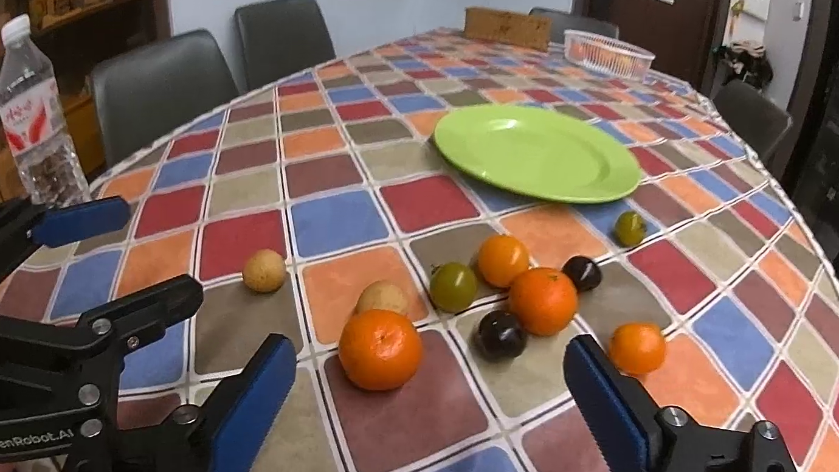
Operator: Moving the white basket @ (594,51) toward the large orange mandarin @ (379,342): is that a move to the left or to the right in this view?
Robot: Left
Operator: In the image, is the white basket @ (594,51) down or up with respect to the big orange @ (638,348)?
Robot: Up
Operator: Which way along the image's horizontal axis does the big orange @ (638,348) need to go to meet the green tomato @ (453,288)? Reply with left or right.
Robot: Left
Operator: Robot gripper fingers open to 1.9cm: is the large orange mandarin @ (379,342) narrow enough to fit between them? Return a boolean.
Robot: False
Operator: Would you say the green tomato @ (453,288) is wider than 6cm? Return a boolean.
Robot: False
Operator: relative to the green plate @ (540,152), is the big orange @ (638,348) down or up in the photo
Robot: Down
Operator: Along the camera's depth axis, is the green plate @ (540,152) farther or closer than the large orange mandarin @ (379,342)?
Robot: Farther
